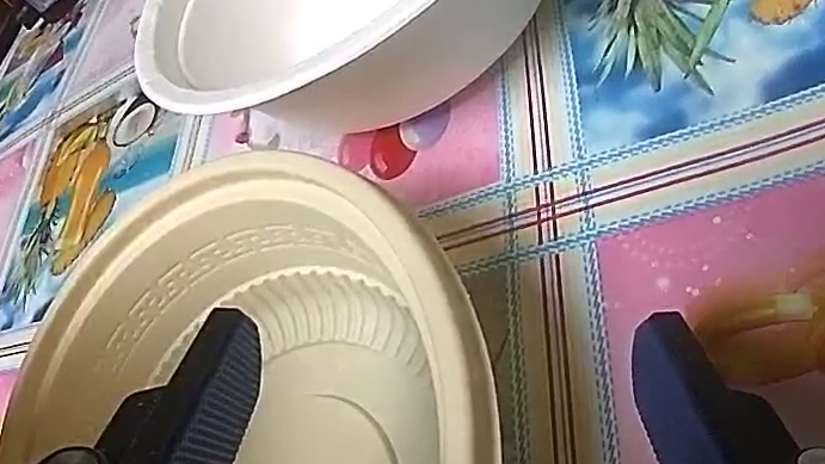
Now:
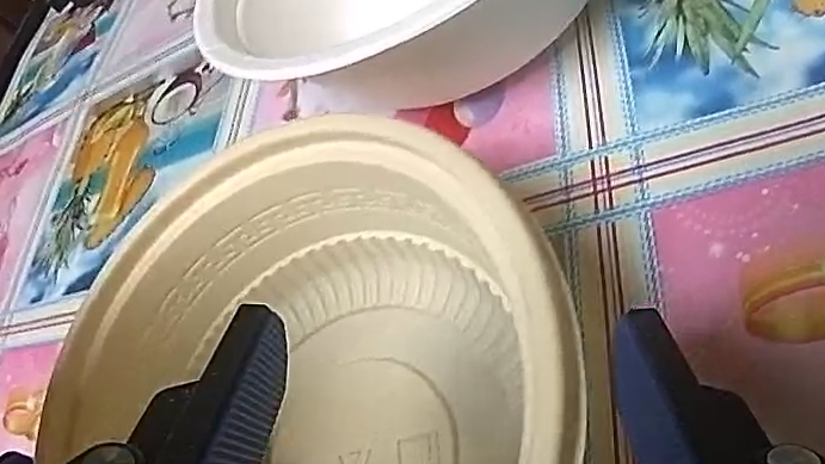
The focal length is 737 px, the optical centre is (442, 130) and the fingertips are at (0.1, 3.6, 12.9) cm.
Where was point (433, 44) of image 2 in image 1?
[374, 65]
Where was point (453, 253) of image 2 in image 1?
[388, 291]
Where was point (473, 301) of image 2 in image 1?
[412, 338]
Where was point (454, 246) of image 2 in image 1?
[387, 284]
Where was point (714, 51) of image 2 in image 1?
[666, 65]
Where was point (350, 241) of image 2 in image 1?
[290, 276]
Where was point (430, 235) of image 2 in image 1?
[365, 273]
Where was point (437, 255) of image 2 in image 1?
[374, 292]
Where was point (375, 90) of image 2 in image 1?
[321, 114]
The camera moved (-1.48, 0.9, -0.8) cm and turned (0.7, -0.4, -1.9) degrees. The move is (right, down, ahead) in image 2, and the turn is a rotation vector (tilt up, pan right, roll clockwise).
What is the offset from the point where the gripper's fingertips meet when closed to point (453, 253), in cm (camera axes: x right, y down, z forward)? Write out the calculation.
Match in image 1: (388, 291)
Lens distortion: small
Without the rotation = (388, 291) rotated by (-0.7, 0.4, 1.9) degrees = (388, 299)
Parallax in x = 388 - 453 = -65 px
Pixels from centre = 388 - 442 = -54 px
Depth = (focal length * move right - pixels from centre * move ahead) / parallax = (737 * (-1.48) - (-54) * (-0.8)) / (-65) = (-1090.76 - 43.2) / (-65) = -1133.96 / (-65) = 17.4 cm
Right of the camera = (x - centre x) * depth / focal length = (453 - 442) * 17.4 / 737 = 0.3 cm
Down from the camera = (y - centre y) * depth / focal length = (253 - 130) * 17.4 / 737 = 2.9 cm
From the fingertips = (right, down, depth) - fingertips = (0.3, 2.9, 17.4) - (0.1, 3.6, 12.9) = (0.2, -0.7, 4.5) cm
If I closed now, would that point be between the fingertips? no
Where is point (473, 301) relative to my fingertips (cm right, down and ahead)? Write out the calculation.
Match in image 1: (412, 338)
Lens distortion: small
Without the rotation = (412, 338) rotated by (-0.7, 0.4, 1.9) degrees = (410, 347)
Parallax in x = 410 - 473 = -63 px
Pixels from centre = 410 - 442 = -32 px
Depth = (focal length * move right - pixels from centre * move ahead) / parallax = (737 * (-1.48) - (-32) * (-0.8)) / (-63) = (-1090.76 - 25.6) / (-63) = -1116.36 / (-63) = 17.7 cm
Right of the camera = (x - centre x) * depth / focal length = (473 - 442) * 17.7 / 737 = 0.7 cm
Down from the camera = (y - centre y) * depth / focal length = (301 - 130) * 17.7 / 737 = 4.1 cm
From the fingertips = (right, down, depth) - fingertips = (0.7, 4.1, 17.7) - (0.1, 3.6, 12.9) = (0.6, 0.5, 4.8) cm
If I closed now, would that point be between the fingertips? no
